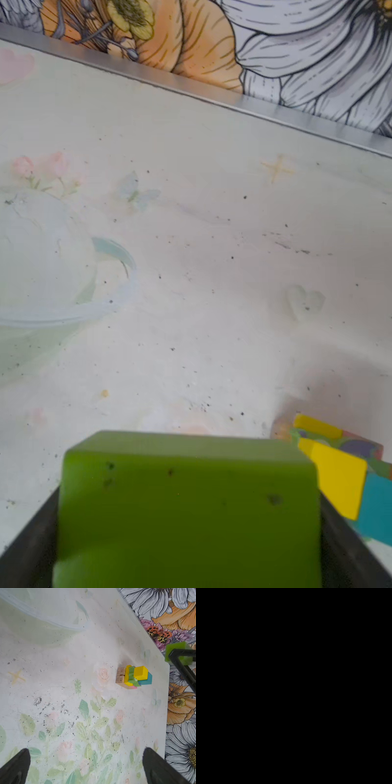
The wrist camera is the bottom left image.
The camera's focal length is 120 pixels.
(1) The lime green block @ 173,646 — how much sideways and how much up or down to line up? Roughly is fine. Reply in plain English.
Solution: 16 centimeters to the right and 6 centimeters up in the end effector's frame.
(2) is the tower @ 134,677 left of the jaws
Solution: No.
(3) Distance from the jaw tips to the lime green block @ 173,646 along the approach axis? Roughly is fine. Reply in plain English.
Solution: The lime green block @ 173,646: 16 centimeters.
(4) How far should I advance the hand so its fingertips are level with the tower @ 134,677? Roughly is fine. Reply in plain English.
Solution: The tower @ 134,677 is 28 centimeters ahead.
